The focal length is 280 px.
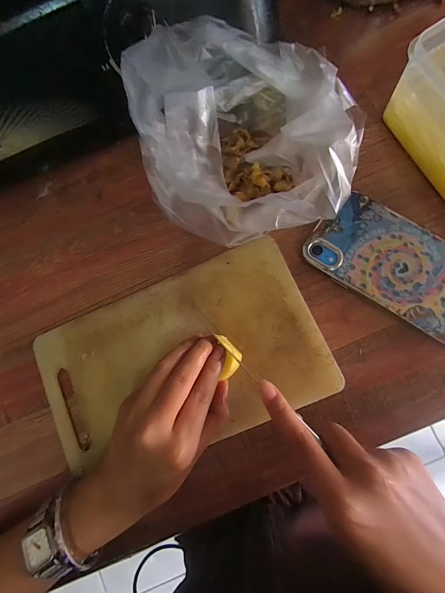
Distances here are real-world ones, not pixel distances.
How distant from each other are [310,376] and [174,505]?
162 millimetres

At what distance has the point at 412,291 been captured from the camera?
0.229 m

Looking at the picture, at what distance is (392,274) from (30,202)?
1.175ft

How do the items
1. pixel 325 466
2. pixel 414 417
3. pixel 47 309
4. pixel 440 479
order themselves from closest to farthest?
pixel 325 466 < pixel 414 417 < pixel 47 309 < pixel 440 479

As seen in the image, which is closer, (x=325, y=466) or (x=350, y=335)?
(x=325, y=466)

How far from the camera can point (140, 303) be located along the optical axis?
26.0cm

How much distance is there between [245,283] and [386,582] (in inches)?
7.95

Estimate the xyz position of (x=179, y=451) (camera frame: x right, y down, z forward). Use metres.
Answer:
(-0.026, 0.096, 0.171)

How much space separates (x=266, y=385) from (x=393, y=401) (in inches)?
4.60

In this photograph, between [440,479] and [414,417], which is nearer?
[414,417]

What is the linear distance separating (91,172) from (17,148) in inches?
2.48

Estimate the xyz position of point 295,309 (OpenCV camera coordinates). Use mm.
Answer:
(63, 12, 241)

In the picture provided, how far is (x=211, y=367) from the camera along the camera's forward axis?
0.686ft

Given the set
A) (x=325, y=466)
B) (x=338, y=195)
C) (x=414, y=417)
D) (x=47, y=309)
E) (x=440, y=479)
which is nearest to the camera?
(x=325, y=466)

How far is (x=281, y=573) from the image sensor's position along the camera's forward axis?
7.85 inches

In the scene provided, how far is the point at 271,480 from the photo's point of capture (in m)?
0.230

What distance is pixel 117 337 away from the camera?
0.833 ft

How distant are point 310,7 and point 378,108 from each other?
137mm

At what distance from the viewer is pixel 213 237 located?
23.7cm

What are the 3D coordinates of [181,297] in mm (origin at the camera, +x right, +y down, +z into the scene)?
(-37, 2, 254)

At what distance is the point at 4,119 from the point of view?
0.232 m

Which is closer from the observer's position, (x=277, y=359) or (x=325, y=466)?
(x=325, y=466)

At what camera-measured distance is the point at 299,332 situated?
237mm
